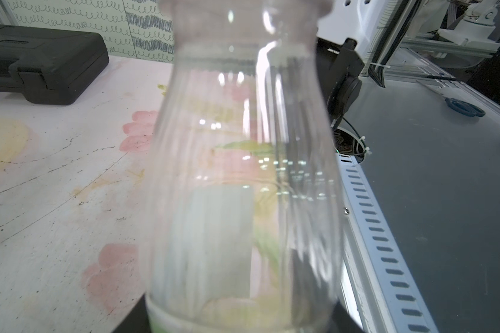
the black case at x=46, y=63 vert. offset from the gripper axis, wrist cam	6 centimeters up
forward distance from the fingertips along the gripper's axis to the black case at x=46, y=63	29 centimeters
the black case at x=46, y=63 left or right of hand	left
